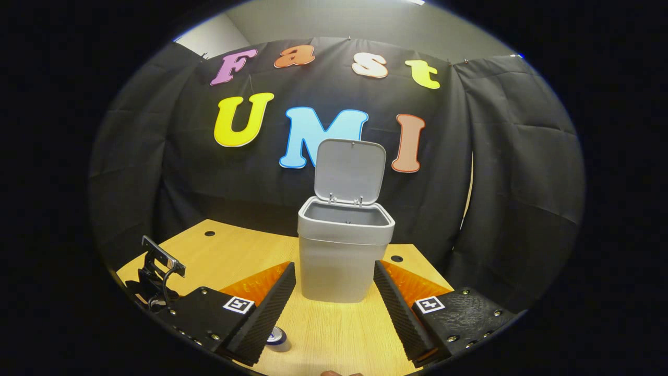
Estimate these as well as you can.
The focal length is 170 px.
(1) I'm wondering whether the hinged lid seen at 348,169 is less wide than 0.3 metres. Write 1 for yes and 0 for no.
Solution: 1
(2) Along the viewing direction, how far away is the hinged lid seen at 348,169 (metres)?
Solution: 0.436
